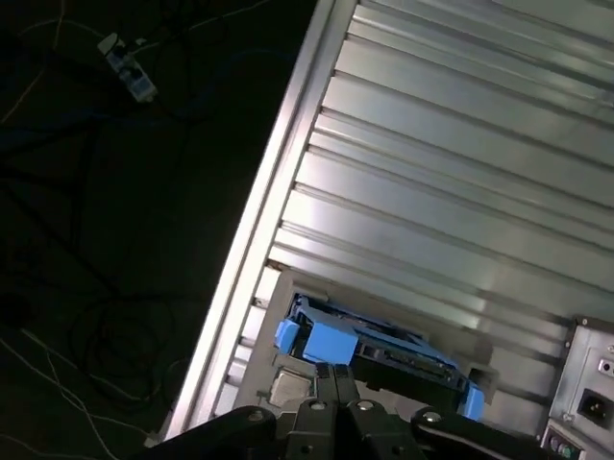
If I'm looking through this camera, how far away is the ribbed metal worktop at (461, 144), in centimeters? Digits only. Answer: 37.5
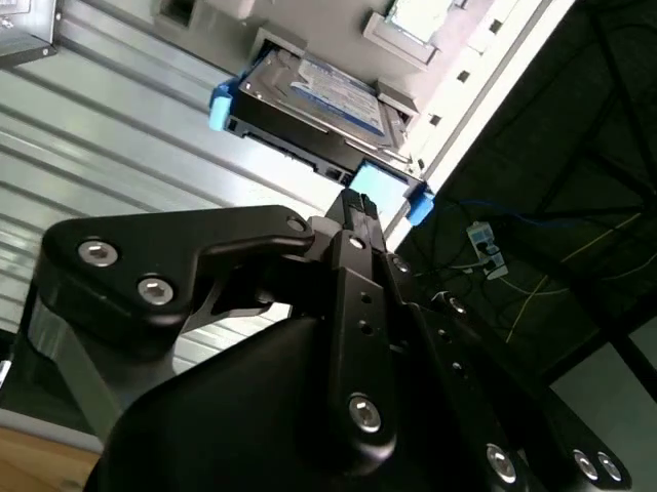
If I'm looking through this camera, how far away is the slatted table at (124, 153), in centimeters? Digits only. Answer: 36.6
